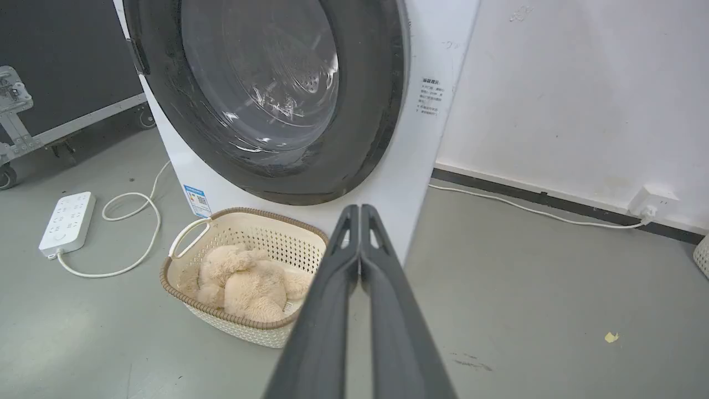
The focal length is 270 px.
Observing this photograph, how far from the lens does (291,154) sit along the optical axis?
1.586 ft

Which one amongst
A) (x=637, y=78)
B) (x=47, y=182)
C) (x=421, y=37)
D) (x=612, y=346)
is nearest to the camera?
(x=421, y=37)

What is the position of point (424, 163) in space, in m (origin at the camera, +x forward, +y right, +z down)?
(0.417, 0.110, -0.050)

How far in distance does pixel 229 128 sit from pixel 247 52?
142 mm

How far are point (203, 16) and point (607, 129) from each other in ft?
3.368

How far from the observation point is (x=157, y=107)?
56.3 centimetres

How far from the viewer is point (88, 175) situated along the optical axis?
95.0 centimetres

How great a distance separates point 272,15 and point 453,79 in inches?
11.44

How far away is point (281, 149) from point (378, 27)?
27.6 centimetres

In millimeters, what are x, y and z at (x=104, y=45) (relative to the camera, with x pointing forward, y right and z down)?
(934, -896, -543)

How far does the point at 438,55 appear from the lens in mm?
327

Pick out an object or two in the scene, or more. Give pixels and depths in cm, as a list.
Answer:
- door (365, 110): 35.7 cm

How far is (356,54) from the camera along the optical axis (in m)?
0.331

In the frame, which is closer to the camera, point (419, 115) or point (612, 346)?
point (419, 115)

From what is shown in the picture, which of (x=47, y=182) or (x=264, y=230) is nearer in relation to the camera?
(x=264, y=230)

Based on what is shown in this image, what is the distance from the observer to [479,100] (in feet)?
2.687

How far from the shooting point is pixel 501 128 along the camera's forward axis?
845mm

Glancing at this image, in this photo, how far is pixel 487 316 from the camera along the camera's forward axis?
0.621 metres
